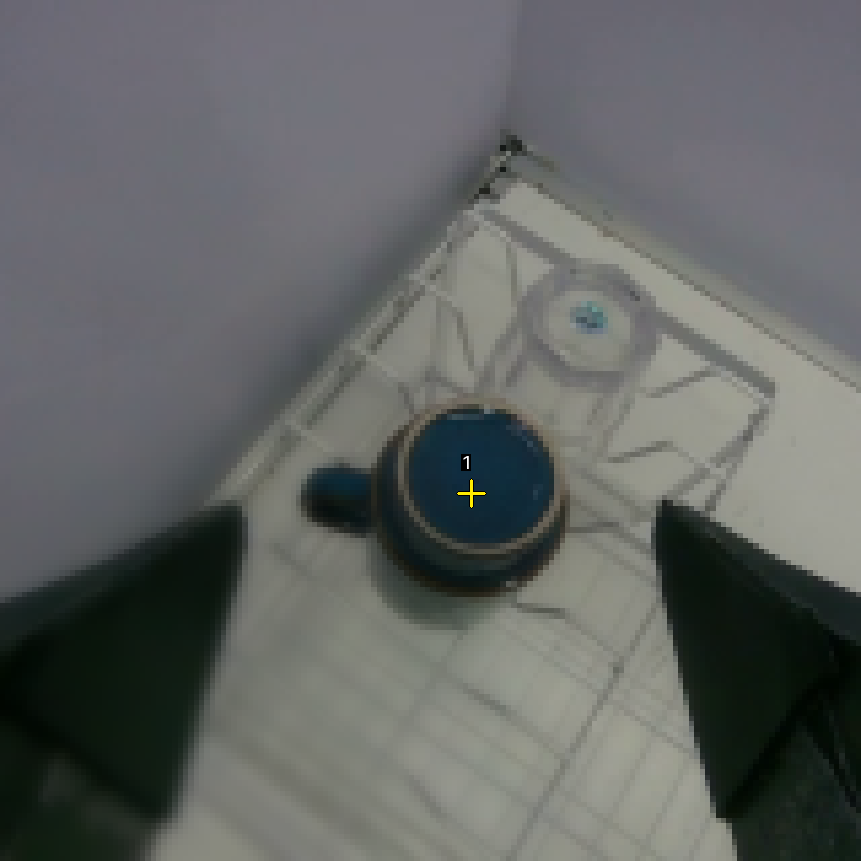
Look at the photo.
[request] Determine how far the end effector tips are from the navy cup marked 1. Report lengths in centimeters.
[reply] 5.6 cm
